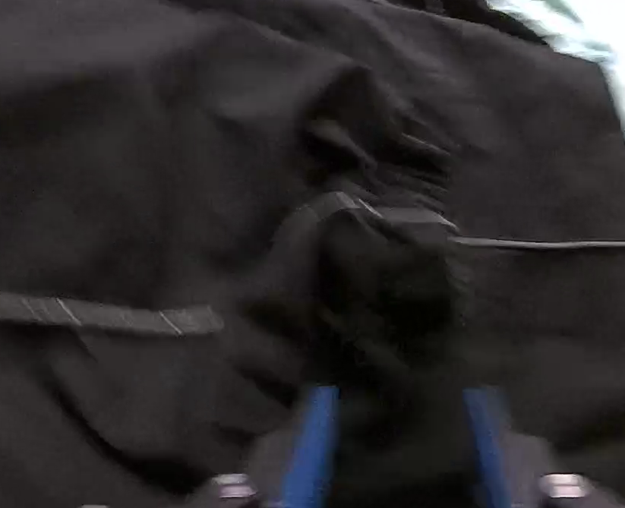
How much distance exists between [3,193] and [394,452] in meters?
0.15

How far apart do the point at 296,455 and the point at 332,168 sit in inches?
4.29

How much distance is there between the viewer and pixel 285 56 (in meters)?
0.18

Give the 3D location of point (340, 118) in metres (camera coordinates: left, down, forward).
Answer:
(-0.009, -0.051, 0.172)

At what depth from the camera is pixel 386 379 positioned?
0.439ft

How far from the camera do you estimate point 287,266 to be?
0.15m

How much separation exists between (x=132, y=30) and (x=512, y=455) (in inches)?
7.59

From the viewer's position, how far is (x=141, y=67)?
0.16 metres

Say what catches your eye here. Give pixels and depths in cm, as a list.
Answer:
- bunched black sleeve cuff [391,279]: 14.2 cm

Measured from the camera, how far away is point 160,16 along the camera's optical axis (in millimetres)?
177

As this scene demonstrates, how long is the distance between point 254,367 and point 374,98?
0.11 meters

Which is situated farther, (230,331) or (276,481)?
(230,331)

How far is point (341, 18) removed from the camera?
7.93 inches

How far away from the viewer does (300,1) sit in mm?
201

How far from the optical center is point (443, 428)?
0.13 meters

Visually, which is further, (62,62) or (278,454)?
(62,62)

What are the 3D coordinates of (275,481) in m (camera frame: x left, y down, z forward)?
(0.008, 0.040, 0.077)

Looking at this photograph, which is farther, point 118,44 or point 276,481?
point 118,44
